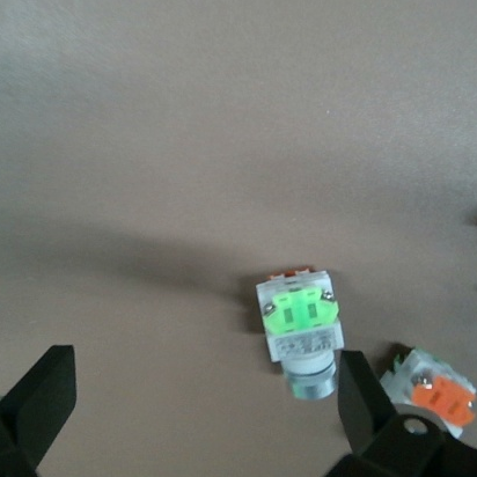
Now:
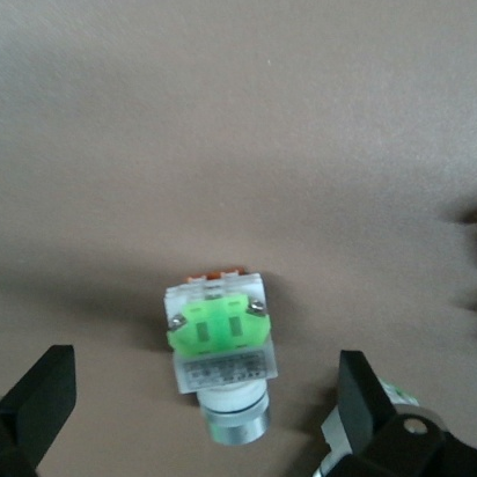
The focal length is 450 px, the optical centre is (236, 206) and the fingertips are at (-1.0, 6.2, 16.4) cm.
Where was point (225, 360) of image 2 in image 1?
[305, 336]
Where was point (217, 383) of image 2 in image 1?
[299, 353]
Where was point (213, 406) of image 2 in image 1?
[295, 371]
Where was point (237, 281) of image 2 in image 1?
[310, 277]
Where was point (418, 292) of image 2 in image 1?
[448, 280]
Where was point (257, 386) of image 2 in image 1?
[328, 354]
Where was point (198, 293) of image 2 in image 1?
[282, 287]
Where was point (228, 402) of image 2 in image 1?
[307, 367]
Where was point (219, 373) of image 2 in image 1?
[301, 345]
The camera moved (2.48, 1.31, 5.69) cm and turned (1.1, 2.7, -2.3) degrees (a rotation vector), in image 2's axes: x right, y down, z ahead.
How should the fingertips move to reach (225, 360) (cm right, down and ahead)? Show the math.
In image 1: (305, 336)
Lens distortion: small
Corrected for the turn = (305, 336) rotated by (-1.1, -2.7, 2.3) degrees = (278, 347)
Disparity in x = 278 - 225 = 53 px
Pixels from centre = 278 - 236 = 42 px
Depth = (focal length * move right - pixels from centre * move ahead) / disparity = (450 * 2.48 - 42 * 5.69) / 53 = (1116 - 238.98) / 53 = 877.02 / 53 = 16.5 cm
Right of the camera = (x - centre x) * depth / focal length = (225 - 236) * 16.5 / 450 = -0.4 cm
Down from the camera = (y - centre y) * depth / focal length = (360 - 206) * 16.5 / 450 = 5.6 cm
From the fingertips = (right, down, depth) - fingertips = (-0.4, 5.6, 16.5) - (-1.0, 6.2, 16.4) = (0.6, -0.6, 0.1) cm
Would the fingertips close on that exact spot? yes
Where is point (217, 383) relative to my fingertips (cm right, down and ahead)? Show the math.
In image 1: (299, 353)
Lens distortion: small
Corrected for the turn = (299, 353) rotated by (-1.1, -2.7, 2.3) degrees = (272, 364)
Disparity in x = 272 - 217 = 55 px
Pixels from centre = 272 - 236 = 36 px
Depth = (focal length * move right - pixels from centre * move ahead) / disparity = (450 * 2.48 - 36 * 5.69) / 55 = (1116 - 204.84) / 55 = 911.16 / 55 = 16.6 cm
Right of the camera = (x - centre x) * depth / focal length = (217 - 236) * 16.6 / 450 = -0.7 cm
Down from the camera = (y - centre y) * depth / focal length = (383 - 206) * 16.6 / 450 = 6.5 cm
From the fingertips = (right, down, depth) - fingertips = (-0.7, 6.5, 16.6) - (-1.0, 6.2, 16.4) = (0.3, 0.3, 0.2) cm
Would the fingertips close on that exact spot? yes
